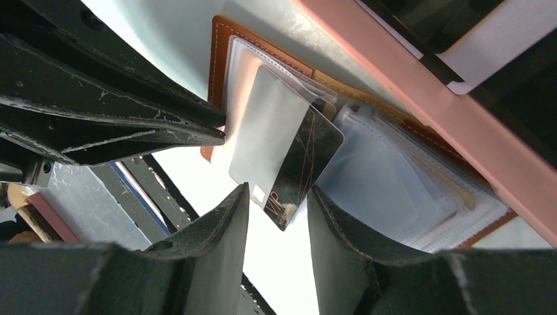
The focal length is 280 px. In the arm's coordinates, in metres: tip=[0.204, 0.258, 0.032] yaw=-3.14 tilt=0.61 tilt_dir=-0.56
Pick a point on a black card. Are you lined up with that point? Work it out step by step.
Black card: at (308, 160)
Where the gripper would land, going straight down: (281, 185)
Gap right in the picture ≈ 0.015 m
Gap up in the picture ≈ 0.021 m
Picture right, in the arm's axes = (cos(yaw), sin(yaw)) = (cos(-3.14), sin(-3.14)) = (-1.000, -0.002)
Picture up, in the arm's axes = (-sin(yaw), cos(yaw)) = (0.002, -1.000)
Move = gap right × picture right + gap up × picture up = 0.015 × (-1.000, -0.002) + 0.021 × (0.002, -1.000) = (-0.015, -0.021) m
Goal = tip + move = (0.204, 0.258) + (-0.015, -0.021) = (0.189, 0.237) m
Distance to move = √((-0.015)² + (-0.021)²) = 0.026 m
Lined up (within 0.02 m)? 0.026 ≥ 0.02, so no
